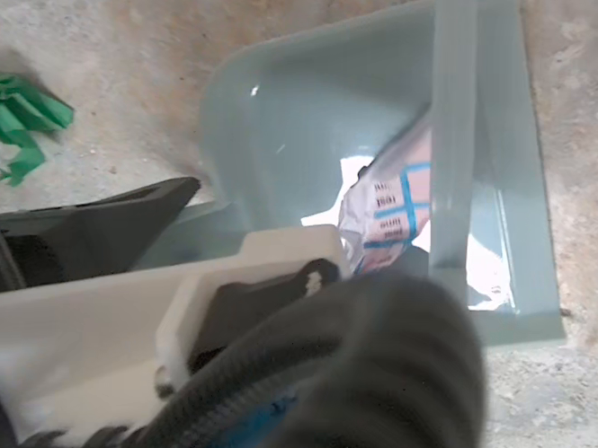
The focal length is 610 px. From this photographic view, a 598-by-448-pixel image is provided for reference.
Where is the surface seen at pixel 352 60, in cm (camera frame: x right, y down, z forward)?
(2.1, -5.7, 22.3)

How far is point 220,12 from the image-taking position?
0.792 feet

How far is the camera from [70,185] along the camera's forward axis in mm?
314

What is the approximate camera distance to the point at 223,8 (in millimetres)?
240

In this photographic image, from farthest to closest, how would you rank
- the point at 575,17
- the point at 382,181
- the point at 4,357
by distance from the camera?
the point at 382,181 > the point at 575,17 > the point at 4,357

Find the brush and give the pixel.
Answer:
(456, 71)

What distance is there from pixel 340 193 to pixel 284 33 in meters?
0.063

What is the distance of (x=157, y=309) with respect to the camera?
0.153 meters

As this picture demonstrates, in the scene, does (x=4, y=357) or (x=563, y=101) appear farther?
(x=563, y=101)

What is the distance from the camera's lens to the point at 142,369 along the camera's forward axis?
0.155 m

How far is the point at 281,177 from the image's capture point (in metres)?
0.259

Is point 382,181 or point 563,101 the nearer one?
point 563,101

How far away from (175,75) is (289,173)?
0.060 m

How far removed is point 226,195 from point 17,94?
3.97 inches

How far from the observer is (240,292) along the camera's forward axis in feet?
0.478

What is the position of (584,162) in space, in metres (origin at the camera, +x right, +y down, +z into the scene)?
(0.101, -0.019, 0.197)

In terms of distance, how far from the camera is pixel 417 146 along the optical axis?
0.726ft

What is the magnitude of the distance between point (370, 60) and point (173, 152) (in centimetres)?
10.2
